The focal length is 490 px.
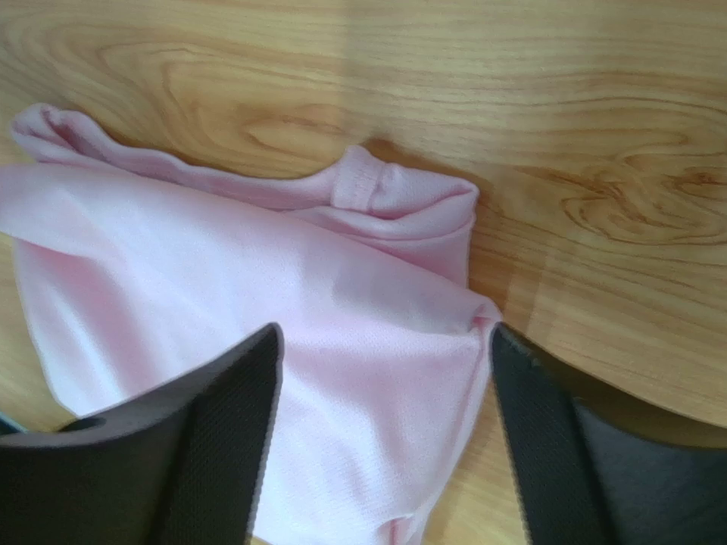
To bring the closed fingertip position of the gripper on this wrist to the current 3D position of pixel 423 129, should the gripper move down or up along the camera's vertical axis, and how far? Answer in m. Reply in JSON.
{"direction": "up", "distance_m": 0.064}

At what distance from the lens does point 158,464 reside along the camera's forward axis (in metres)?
0.072

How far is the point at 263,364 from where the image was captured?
0.411 feet

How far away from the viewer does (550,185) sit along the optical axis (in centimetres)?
14.6

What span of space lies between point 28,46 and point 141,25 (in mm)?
87

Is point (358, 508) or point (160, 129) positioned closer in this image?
point (358, 508)

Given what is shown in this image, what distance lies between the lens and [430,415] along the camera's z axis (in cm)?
17.1

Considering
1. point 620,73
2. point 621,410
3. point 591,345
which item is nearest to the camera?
point 621,410

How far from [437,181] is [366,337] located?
6.0cm

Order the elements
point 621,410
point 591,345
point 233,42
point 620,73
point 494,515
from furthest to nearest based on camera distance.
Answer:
point 494,515 > point 233,42 > point 591,345 > point 620,73 > point 621,410

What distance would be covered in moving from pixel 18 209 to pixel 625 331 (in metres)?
0.265

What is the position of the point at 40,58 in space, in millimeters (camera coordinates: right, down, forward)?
(-159, -106, 247)

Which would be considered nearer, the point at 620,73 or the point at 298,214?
the point at 620,73

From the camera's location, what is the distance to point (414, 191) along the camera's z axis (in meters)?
0.164

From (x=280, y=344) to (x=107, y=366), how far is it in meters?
0.159

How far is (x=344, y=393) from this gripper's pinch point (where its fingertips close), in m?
0.047

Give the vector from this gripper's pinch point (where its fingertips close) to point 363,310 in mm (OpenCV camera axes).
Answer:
(-8, -4, 16)

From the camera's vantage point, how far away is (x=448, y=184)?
159mm

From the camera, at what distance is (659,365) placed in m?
0.151

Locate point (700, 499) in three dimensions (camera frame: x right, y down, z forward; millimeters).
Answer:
(36, 24, 50)

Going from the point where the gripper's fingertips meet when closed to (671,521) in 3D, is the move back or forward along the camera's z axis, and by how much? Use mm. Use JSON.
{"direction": "back", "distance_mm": 94}

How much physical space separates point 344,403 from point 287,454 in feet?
0.150

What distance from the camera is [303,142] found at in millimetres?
187

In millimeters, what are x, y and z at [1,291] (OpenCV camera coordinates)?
(-283, 15, 396)

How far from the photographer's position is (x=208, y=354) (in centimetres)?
24.2

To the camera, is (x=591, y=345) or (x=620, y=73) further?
(x=591, y=345)

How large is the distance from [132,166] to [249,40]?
9.6 centimetres
